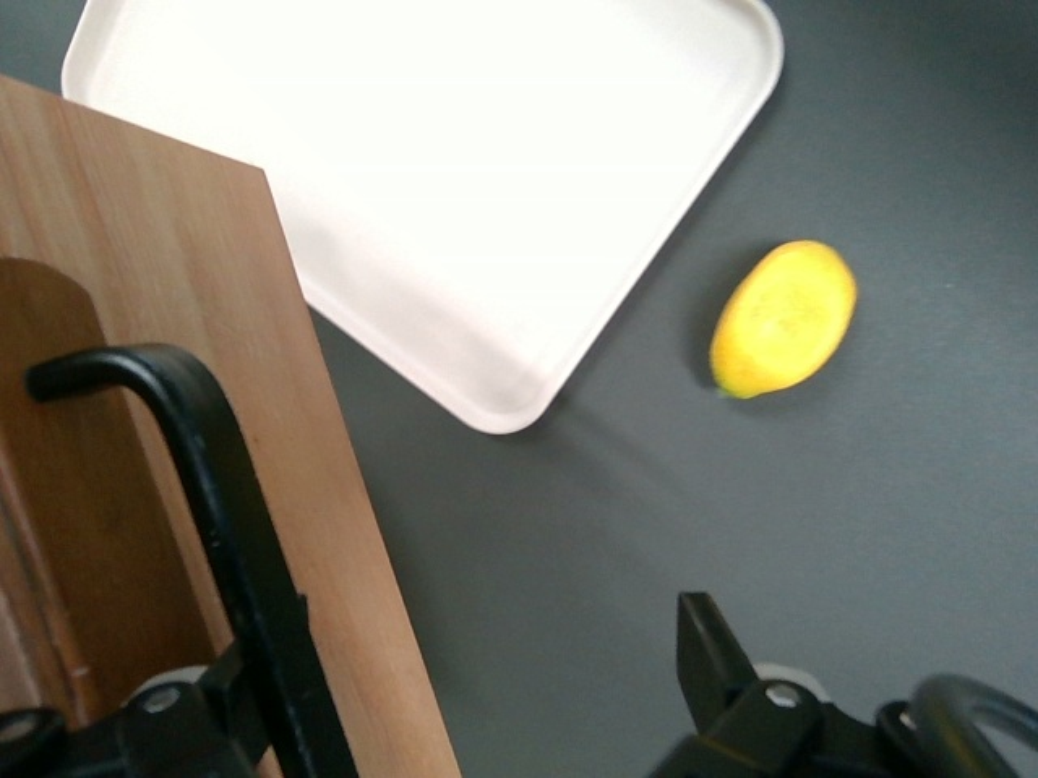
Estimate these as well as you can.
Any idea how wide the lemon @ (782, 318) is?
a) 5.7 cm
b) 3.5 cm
a
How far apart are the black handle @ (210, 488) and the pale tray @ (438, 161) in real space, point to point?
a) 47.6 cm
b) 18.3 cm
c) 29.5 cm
c
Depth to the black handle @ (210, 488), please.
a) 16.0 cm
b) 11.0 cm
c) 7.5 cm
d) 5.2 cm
b
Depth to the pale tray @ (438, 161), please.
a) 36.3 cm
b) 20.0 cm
a
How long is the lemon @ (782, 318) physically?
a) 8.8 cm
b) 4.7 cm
a
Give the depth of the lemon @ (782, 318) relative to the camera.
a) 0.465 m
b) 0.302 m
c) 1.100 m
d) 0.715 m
b
